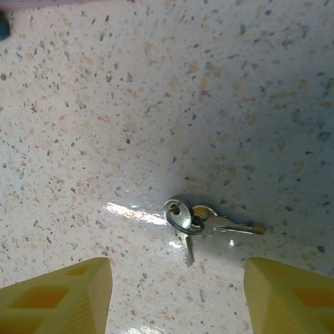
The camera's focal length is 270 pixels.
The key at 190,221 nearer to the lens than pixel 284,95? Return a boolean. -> False
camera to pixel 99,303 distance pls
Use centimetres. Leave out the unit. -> 8.2
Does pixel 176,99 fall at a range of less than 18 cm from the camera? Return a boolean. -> True
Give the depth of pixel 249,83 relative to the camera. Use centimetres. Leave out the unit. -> 9.3
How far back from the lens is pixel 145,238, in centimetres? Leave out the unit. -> 12.2
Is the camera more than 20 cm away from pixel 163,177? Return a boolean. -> False
